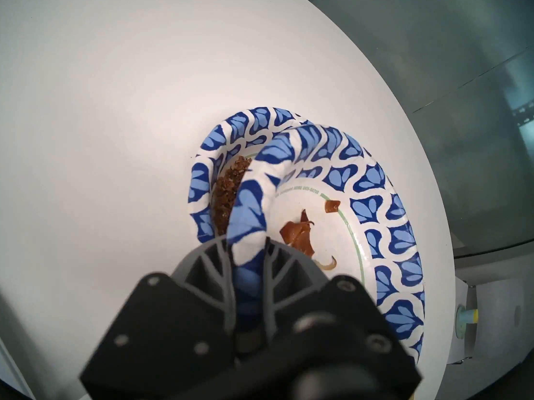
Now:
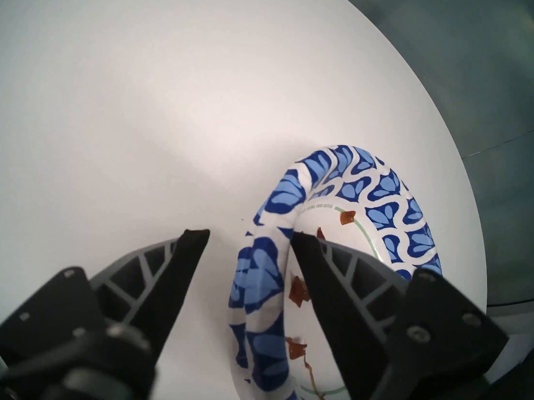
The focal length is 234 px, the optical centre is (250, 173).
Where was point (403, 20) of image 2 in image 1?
out of view
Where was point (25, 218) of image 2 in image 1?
[20, 169]
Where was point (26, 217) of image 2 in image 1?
[21, 168]
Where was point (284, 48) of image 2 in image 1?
[217, 27]
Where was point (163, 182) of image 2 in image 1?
[123, 134]
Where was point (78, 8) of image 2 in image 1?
[43, 16]
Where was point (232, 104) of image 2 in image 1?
[174, 74]
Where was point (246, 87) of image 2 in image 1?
[185, 60]
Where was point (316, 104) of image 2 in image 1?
[248, 69]
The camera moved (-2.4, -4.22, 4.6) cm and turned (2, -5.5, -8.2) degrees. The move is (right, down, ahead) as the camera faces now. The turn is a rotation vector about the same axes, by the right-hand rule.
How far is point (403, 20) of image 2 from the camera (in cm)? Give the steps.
In image 1: out of view, so can't triangulate
Estimated depth ≈ 44.0 cm
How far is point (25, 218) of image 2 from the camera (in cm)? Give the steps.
In image 1: (20, 169)
Lens distortion: too large to triangulate
Estimated depth ≈ 10.0 cm
